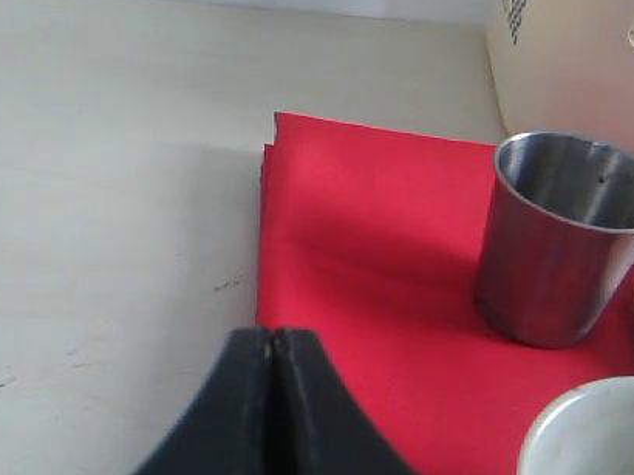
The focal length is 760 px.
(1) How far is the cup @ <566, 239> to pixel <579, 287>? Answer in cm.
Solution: 3.1
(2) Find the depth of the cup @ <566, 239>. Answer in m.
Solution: 0.324
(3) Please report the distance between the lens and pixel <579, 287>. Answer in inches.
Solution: 13.5
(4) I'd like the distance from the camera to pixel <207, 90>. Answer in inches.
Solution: 21.2
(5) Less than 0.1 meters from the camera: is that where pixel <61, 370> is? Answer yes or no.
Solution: no
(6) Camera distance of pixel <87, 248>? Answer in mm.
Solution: 394
